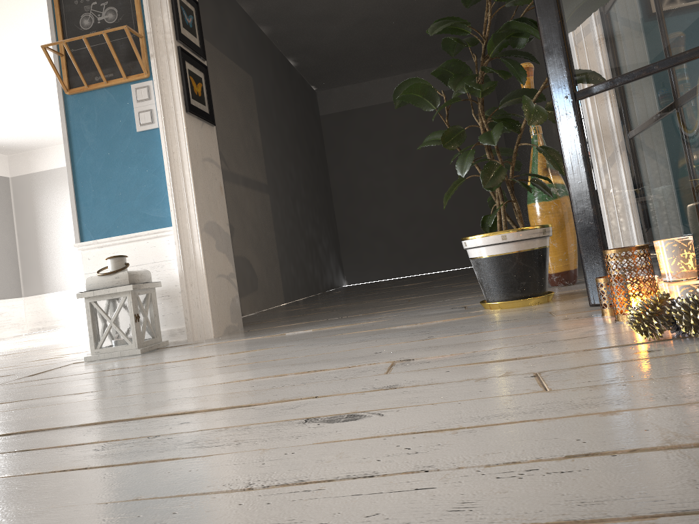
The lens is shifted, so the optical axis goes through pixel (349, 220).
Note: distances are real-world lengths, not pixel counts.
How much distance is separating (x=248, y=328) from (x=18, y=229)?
27.4ft

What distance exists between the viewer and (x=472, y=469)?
674mm

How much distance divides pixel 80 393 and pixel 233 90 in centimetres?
394

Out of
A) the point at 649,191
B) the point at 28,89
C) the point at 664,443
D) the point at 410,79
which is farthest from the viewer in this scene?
the point at 28,89

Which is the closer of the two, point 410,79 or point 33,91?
point 410,79

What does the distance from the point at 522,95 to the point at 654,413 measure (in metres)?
1.84

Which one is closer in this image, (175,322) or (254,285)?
(175,322)

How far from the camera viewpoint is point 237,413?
1168mm

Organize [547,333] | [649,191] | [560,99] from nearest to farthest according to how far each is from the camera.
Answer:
[547,333] → [649,191] → [560,99]

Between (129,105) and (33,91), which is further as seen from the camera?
(33,91)

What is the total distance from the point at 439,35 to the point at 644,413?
7451mm

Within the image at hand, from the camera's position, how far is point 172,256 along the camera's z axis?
10.3ft

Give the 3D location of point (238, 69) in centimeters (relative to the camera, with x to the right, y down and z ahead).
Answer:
(-103, -141, 562)

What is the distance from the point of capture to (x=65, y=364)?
111 inches

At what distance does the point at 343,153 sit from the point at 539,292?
701 centimetres

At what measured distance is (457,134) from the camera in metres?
2.47

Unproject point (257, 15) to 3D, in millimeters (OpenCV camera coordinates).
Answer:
(-966, -2145, 6305)

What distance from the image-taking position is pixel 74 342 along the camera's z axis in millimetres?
4795

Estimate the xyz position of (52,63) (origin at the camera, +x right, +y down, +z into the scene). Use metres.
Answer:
(-1.56, -0.83, 3.18)

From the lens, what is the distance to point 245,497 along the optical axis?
0.70 meters

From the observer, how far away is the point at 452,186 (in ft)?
8.34

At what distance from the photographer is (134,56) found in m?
3.22

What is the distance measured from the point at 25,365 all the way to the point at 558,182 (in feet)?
9.49
